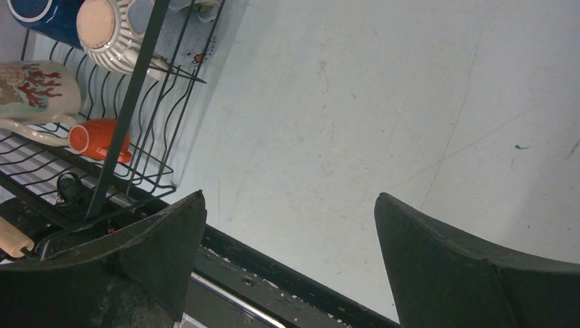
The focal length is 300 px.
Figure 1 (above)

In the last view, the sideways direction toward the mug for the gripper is left.
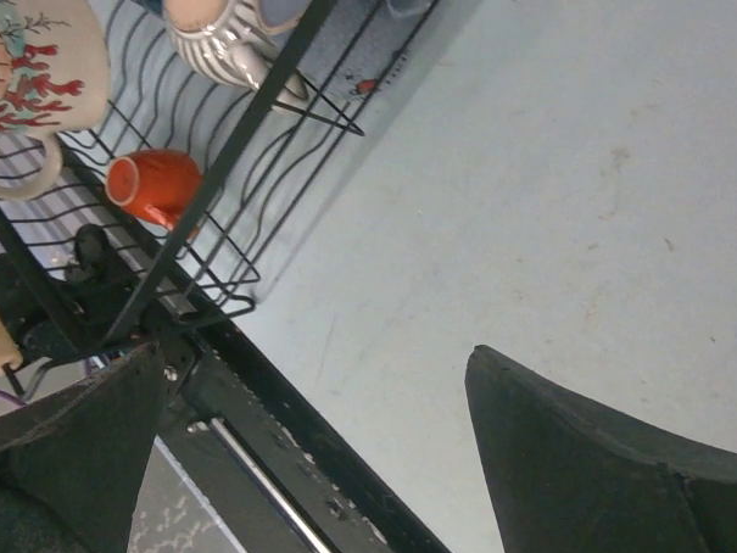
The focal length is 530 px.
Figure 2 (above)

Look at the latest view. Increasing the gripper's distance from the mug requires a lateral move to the right.
